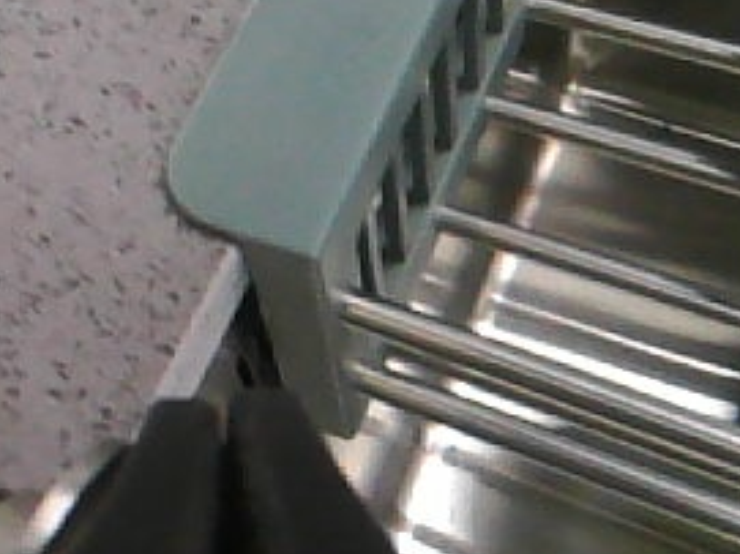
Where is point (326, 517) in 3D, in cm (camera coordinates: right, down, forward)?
(-0.3, 1.6, 9.5)

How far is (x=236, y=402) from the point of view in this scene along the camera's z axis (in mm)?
116

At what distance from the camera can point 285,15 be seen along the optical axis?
27.4cm

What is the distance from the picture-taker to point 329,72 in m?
0.265

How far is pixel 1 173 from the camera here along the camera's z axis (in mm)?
275

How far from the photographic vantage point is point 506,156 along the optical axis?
13.69 inches

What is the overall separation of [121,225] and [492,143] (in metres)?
0.114

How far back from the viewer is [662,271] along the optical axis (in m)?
0.343

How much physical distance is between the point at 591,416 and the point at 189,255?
87 millimetres

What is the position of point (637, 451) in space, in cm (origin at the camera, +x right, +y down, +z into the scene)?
(5.6, 3.7, 30.3)

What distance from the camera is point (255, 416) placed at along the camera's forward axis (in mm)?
111

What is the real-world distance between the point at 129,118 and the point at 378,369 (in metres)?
0.077

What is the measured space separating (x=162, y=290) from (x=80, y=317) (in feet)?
0.056

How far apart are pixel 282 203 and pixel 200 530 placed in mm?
162

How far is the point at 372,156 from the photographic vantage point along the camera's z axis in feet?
0.852

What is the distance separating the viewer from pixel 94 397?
0.248m

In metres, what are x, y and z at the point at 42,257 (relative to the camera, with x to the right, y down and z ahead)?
(-0.065, -0.004, 0.264)
